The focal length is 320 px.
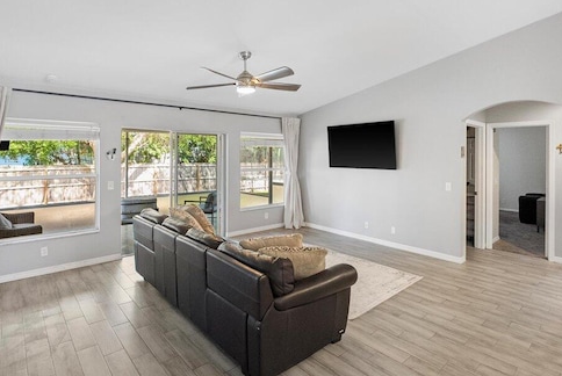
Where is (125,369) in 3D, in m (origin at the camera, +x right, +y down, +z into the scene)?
(-1.18, 1.38, 2.54)

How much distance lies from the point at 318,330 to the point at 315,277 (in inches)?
17.0

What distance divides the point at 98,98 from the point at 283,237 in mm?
3810

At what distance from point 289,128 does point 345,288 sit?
511cm

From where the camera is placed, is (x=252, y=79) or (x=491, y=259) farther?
(x=491, y=259)

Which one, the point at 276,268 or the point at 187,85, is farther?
the point at 187,85

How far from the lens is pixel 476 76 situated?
14.9 ft

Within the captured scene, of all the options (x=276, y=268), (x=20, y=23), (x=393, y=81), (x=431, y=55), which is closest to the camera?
(x=276, y=268)

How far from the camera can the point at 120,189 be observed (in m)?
5.18

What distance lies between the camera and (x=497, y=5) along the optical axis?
135 inches

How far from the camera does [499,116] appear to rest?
540 cm

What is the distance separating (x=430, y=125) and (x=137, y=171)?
6.24 m

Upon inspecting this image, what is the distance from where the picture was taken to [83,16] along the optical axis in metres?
2.90

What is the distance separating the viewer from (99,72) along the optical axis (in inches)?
165

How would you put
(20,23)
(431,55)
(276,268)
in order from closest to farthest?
(276,268)
(20,23)
(431,55)

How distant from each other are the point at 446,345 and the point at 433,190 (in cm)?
288

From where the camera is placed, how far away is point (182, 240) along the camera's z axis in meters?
3.14

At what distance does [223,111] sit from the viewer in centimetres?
636

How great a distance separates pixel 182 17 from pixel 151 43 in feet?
2.18

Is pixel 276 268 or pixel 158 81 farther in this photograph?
pixel 158 81

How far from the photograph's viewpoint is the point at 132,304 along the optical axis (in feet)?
11.9

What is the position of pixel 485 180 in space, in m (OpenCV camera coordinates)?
(3.61, -0.14, 5.60)

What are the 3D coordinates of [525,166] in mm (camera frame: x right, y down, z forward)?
(6593, -590, 8551)
